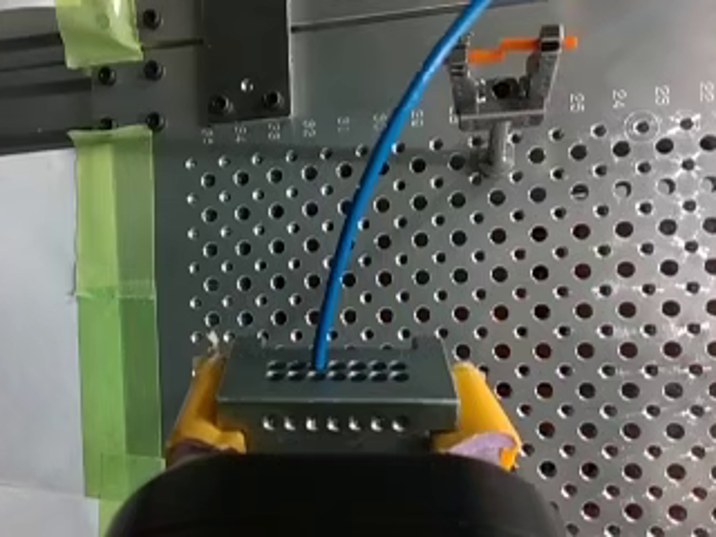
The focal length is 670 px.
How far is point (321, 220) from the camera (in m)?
0.372
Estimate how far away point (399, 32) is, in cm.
36.3
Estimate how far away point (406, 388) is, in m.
0.113
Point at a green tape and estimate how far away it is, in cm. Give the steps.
Pixel: (92, 45)
Edge pixels: (61, 35), (134, 25)
Size in pixels = sqrt((134 - 61)^2 + (35 - 25)^2) = 74 px
Real size ≈ 4.6 cm
Depth = focal length * real size / size in pixels = 670 * 4.6 / 74 = 41.6 cm
